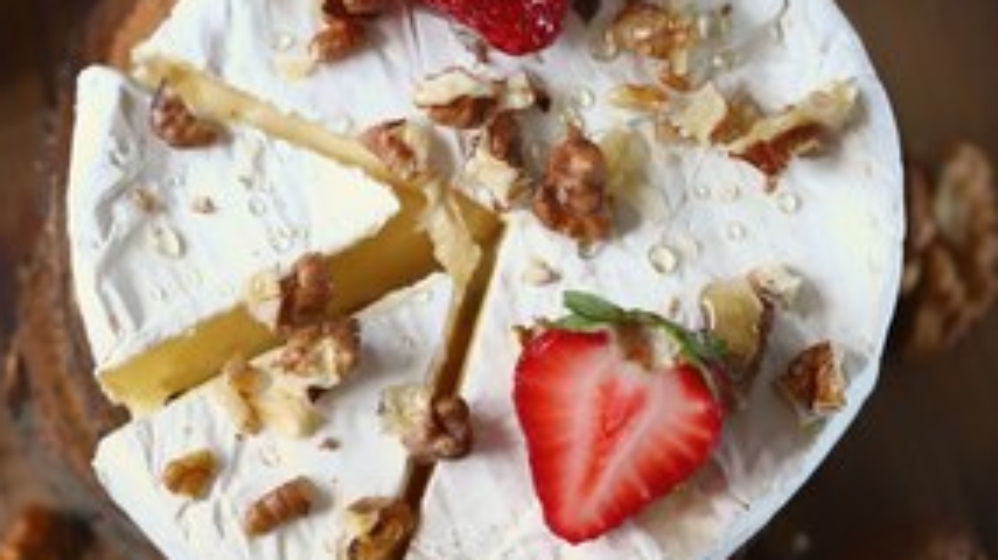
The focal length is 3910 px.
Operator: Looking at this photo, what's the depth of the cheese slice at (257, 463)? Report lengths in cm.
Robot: The camera is 50.7 cm from the cheese slice at (257, 463).
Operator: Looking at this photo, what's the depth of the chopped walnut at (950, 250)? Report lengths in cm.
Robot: The camera is 59.8 cm from the chopped walnut at (950, 250).
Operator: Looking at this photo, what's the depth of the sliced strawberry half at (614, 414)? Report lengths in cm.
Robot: The camera is 49.1 cm from the sliced strawberry half at (614, 414).
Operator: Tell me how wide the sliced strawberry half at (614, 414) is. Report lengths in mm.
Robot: 27 mm
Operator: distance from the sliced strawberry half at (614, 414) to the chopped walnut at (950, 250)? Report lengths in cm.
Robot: About 12.4 cm apart.
